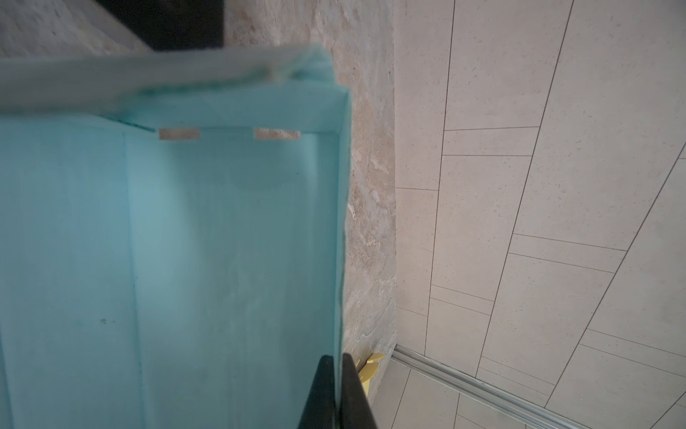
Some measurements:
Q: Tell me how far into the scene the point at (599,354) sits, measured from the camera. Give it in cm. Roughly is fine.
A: 42 centimetres
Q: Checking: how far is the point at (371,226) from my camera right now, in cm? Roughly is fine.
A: 38 centimetres
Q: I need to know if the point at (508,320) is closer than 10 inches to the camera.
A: no
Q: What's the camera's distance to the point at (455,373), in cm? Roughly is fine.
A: 62 centimetres
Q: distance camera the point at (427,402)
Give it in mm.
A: 604 millimetres
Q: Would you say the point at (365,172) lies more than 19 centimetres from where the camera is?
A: yes
